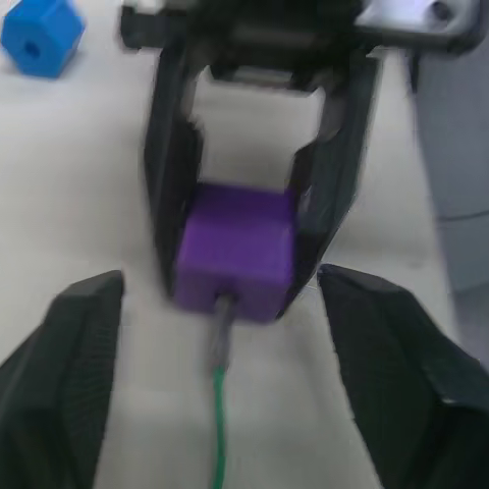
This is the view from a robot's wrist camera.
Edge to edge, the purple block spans thirty-one millimetres.
